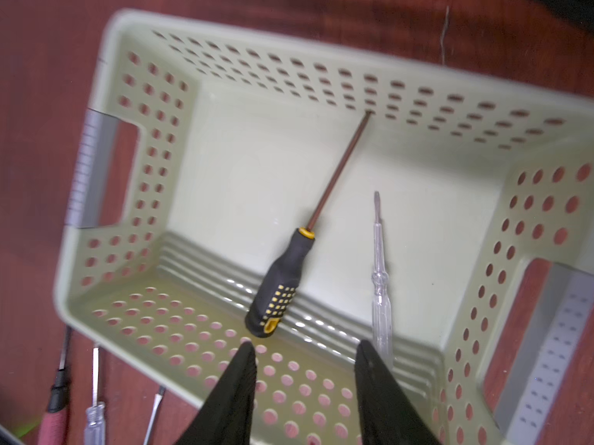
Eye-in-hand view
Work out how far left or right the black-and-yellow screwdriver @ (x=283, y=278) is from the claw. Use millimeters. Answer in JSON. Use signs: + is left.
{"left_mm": 23}

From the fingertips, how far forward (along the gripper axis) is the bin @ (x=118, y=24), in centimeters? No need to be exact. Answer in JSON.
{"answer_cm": 14}

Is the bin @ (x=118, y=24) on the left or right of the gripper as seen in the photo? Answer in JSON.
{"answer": "left"}

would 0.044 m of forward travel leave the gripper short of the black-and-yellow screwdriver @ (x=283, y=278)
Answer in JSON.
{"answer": true}

